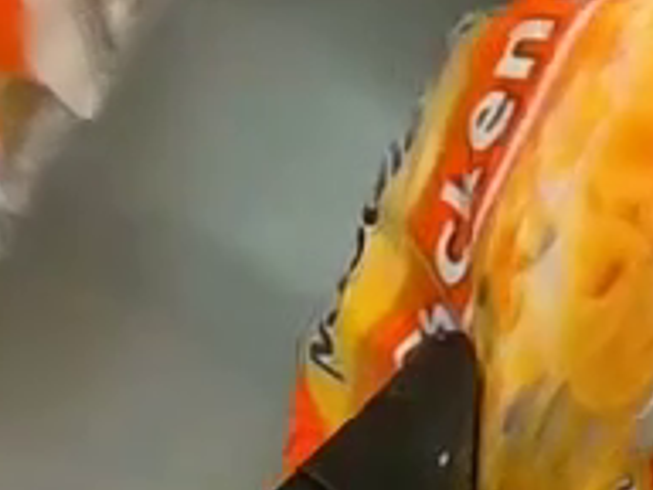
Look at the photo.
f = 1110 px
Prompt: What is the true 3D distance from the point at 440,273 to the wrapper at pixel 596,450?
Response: Close to 2.8 centimetres.

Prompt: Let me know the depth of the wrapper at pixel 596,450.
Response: Roughly 8.5 centimetres from the viewpoint.

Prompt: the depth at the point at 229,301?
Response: Close to 25.1 centimetres.

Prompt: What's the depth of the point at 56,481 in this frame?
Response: I'd estimate 20.0 centimetres.

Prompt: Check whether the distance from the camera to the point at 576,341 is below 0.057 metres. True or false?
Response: False

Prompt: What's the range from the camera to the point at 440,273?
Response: The camera is 10.8 centimetres from the point at 440,273.

